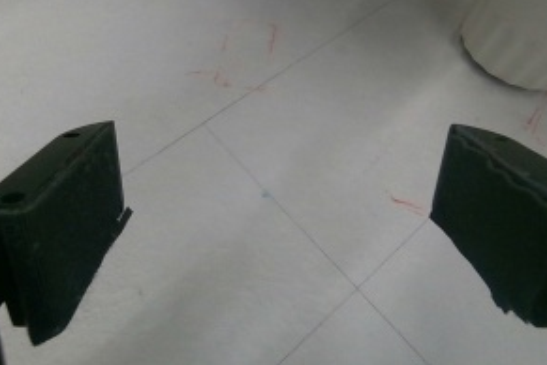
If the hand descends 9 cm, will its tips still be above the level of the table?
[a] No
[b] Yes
[a] No

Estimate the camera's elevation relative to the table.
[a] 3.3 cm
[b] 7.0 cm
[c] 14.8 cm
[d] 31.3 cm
[c] 14.8 cm

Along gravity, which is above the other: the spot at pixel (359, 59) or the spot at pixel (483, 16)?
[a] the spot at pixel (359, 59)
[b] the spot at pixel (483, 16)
[b] the spot at pixel (483, 16)

